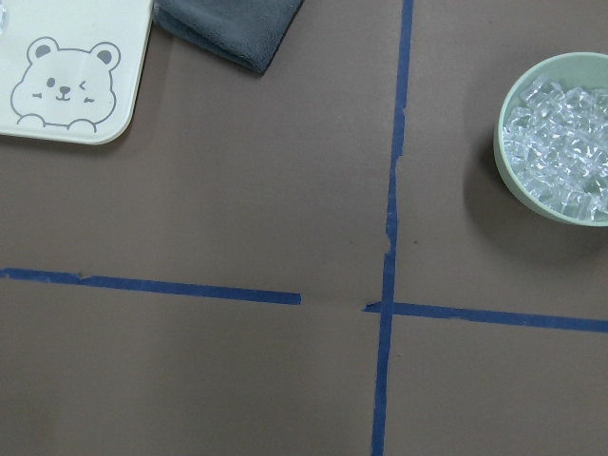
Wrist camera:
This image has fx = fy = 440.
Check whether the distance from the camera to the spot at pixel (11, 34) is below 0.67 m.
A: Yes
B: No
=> A
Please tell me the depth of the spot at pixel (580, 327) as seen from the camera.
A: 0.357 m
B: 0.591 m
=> A
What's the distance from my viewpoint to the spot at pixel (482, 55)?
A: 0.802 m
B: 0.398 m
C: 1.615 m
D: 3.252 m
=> B
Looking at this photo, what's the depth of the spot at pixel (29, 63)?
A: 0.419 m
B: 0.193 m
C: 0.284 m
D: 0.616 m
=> A
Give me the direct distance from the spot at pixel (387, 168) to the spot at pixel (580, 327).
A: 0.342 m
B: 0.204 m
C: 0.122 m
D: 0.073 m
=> B
